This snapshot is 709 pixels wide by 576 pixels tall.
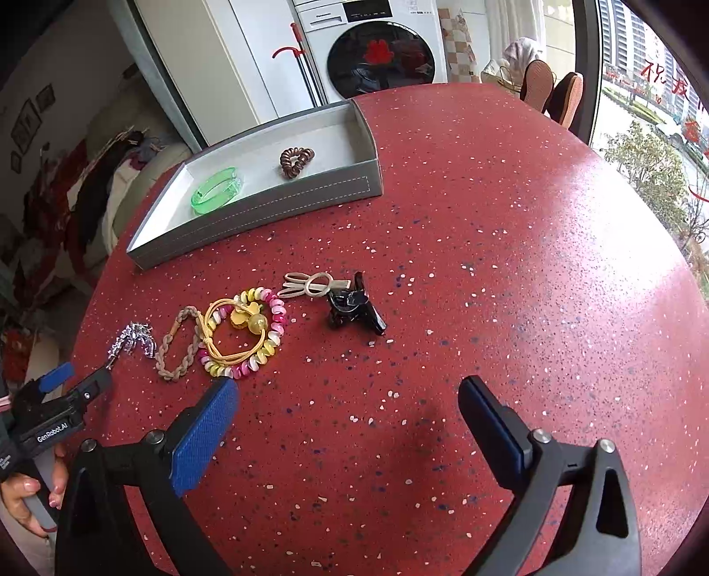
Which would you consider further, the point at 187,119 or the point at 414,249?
the point at 187,119

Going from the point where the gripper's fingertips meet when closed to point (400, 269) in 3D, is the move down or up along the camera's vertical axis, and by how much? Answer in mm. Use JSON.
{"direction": "up", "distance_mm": 58}

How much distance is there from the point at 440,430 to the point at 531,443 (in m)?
0.061

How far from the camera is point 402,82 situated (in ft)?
3.106

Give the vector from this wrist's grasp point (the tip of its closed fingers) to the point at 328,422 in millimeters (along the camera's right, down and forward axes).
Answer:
(-11, 28, 6)

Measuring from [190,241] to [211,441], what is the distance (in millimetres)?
221

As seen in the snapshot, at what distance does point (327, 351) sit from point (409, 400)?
0.055 metres

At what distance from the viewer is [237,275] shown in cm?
21.1

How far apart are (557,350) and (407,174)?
0.641 ft

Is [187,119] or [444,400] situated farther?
[187,119]

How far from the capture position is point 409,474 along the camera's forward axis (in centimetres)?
11.1

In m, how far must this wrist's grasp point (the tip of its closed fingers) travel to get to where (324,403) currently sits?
0.026

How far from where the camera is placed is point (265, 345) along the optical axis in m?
0.160

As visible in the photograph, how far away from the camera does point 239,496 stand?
11.9 cm

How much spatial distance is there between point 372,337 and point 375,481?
81 millimetres

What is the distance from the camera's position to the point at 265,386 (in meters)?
0.154

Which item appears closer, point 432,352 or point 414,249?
point 432,352

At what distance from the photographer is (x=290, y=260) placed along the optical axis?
204 millimetres

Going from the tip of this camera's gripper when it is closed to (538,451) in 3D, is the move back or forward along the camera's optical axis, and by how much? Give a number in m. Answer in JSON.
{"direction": "back", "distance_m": 0.072}

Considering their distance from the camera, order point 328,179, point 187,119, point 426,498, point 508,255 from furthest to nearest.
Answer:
1. point 187,119
2. point 328,179
3. point 508,255
4. point 426,498

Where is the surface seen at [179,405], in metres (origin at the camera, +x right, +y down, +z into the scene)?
(-0.121, 0.074, 0.159)

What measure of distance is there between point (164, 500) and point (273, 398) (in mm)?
109

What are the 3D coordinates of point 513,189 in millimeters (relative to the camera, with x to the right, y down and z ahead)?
(147, -99, 193)

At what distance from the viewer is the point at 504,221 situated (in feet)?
0.580

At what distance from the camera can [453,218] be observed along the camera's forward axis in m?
0.190

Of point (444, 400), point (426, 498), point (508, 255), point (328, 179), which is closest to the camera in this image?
point (426, 498)

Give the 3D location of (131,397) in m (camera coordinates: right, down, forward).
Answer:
(-0.190, 0.083, 0.173)
